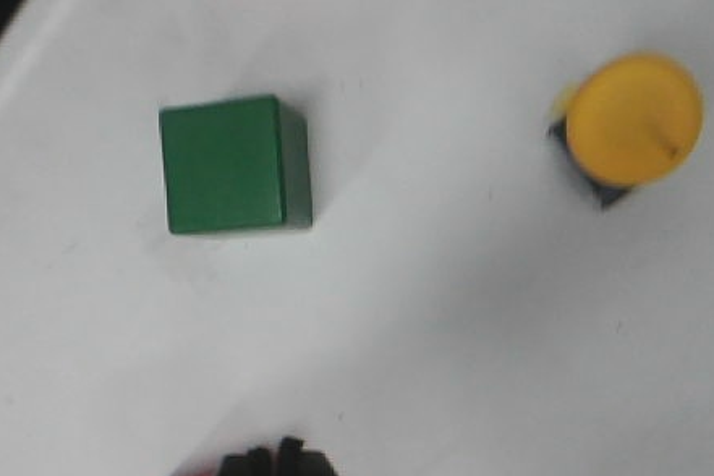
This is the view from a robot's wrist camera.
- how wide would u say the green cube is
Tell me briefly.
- The real-world width of the green cube is close to 2.2 inches.
